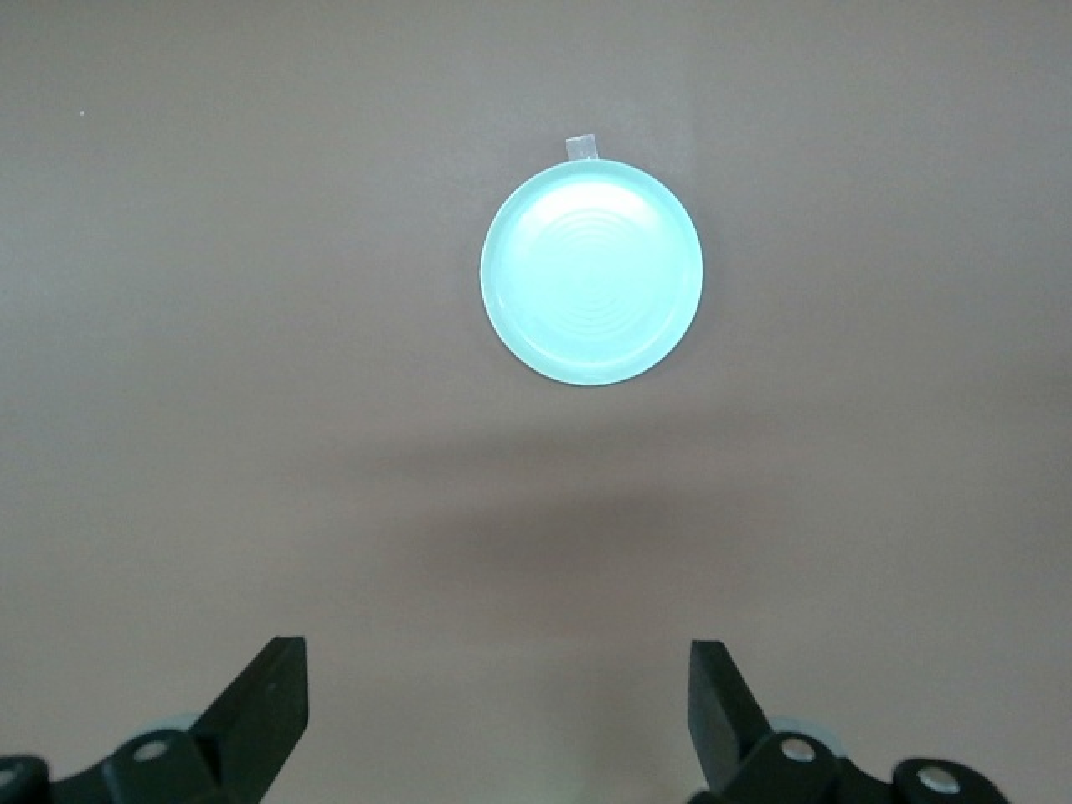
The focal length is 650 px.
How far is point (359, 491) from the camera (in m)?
0.601
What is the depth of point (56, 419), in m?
0.594
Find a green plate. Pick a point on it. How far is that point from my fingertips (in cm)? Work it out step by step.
Where the fingertips would meet: pixel (500, 654), depth ≈ 16.4 cm
Green plate: pixel (593, 273), depth ≈ 54.9 cm
Ahead = object depth - fingertip depth = 54.9 - 16.4 = 38.5 cm
Right of the fingertips ≈ 5.5 cm
Down from the fingertips ≈ -17.7 cm
Straight-line distance = √(ahead² + right² + down²) = √(38.5² + 5.5² + (-17.7)²) = 42.7 cm
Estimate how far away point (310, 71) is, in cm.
52.3
